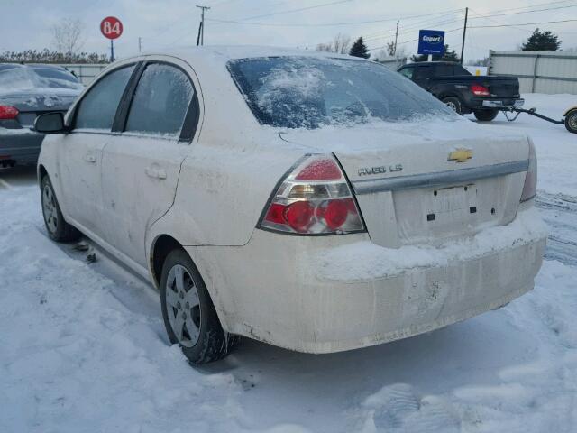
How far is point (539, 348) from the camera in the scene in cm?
329

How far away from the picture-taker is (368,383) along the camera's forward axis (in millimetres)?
2941

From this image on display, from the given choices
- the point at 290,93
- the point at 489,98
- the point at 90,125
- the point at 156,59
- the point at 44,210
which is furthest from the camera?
the point at 489,98

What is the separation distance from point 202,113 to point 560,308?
2.58 meters

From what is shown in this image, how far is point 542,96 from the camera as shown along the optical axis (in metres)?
25.7

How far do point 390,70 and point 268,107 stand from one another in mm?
1339

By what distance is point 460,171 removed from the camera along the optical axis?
2707mm

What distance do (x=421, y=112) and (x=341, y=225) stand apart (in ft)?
3.98

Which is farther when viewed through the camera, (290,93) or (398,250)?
(290,93)

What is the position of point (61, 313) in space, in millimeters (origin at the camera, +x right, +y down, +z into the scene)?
(-1454, 621, 3742)

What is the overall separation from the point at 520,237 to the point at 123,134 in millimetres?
2450

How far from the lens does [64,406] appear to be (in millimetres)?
2738

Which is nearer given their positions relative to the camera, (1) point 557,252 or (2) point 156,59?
(2) point 156,59

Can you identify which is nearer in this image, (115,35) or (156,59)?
(156,59)

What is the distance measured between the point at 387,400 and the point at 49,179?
147 inches

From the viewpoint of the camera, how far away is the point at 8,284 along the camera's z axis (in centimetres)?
423

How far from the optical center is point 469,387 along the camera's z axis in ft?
9.49

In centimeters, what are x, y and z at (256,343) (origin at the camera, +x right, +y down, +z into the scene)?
(-19, 74, 340)

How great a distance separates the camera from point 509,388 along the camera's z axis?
288 cm

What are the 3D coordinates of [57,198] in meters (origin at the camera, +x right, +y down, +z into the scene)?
(-1.98, -0.15, 4.99)

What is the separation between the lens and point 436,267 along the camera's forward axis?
2.55 metres

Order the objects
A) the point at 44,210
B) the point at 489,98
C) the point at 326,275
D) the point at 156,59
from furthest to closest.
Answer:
the point at 489,98, the point at 44,210, the point at 156,59, the point at 326,275

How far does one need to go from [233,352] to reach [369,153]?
4.71ft
